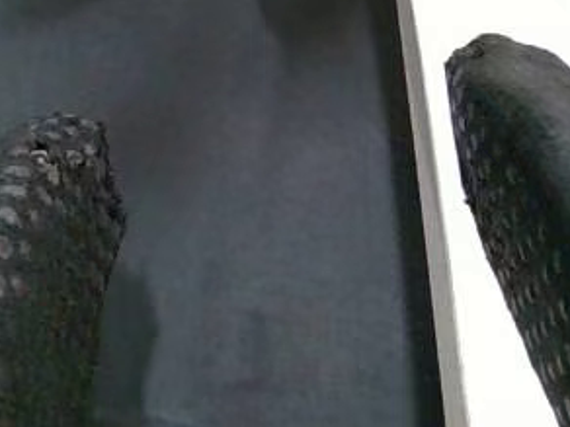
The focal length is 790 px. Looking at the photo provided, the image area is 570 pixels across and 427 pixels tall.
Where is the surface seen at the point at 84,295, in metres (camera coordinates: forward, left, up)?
(0.080, 0.020, -0.008)

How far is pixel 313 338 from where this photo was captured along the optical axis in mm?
182

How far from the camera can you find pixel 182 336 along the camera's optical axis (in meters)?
0.182

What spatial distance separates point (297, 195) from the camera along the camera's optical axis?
0.645ft

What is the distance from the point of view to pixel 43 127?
8.9 cm

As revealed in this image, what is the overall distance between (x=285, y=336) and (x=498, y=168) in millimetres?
105

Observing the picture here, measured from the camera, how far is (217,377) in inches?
7.02

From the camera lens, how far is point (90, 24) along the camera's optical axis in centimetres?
22.0

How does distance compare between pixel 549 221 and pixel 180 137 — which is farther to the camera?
pixel 180 137

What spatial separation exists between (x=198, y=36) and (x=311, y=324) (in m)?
0.088

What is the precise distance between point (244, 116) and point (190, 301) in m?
0.052

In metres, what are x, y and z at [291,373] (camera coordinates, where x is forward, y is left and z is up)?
(0.179, -0.001, -0.034)

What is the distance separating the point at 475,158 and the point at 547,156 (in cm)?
1.8

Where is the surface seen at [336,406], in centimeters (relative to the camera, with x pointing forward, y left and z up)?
(17.6, -1.1, -4.0)

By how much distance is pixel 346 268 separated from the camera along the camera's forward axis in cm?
18.9

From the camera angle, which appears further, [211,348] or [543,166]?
[211,348]

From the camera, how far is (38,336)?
69 millimetres

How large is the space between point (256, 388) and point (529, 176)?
4.43 inches

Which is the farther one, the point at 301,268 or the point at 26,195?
the point at 301,268

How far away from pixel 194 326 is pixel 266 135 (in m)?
0.053

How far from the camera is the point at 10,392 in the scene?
0.064 m
